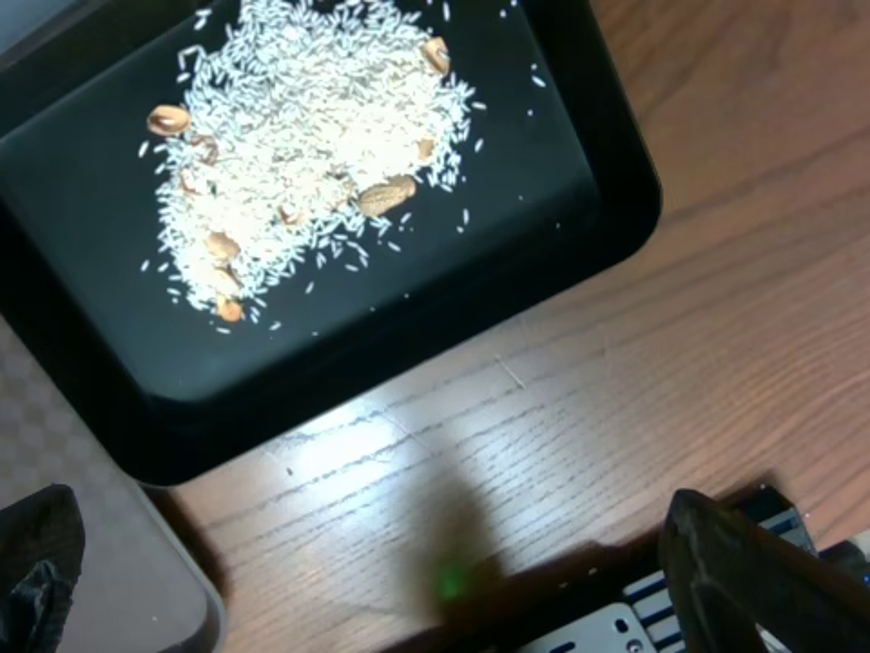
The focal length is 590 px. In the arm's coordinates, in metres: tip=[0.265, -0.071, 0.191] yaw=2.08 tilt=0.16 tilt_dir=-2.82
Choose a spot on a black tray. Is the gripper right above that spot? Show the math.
Black tray: at (29, 180)
Where the gripper would land: (354, 284)
Offset right in the picture ≈ -0.151 m
Offset up in the picture ≈ 0.051 m
Picture right, in the arm's axes = (cos(yaw), sin(yaw)) = (cos(2.08), sin(2.08)) = (-0.487, 0.873)
Picture up, in the arm's axes = (-sin(yaw), cos(yaw)) = (-0.873, -0.487)
Move = offset right × picture right + offset up × picture up = -0.151 × (-0.487, 0.873) + 0.051 × (-0.873, -0.487) = (0.029, -0.157) m
Goal = tip + move = (0.265, -0.071) + (0.029, -0.157) = (0.294, -0.228) m
Length of the move = √(0.029² + (-0.157)²) = 0.160 m
Lined up (within 0.02 m)? 0.160 ≥ 0.02, so no
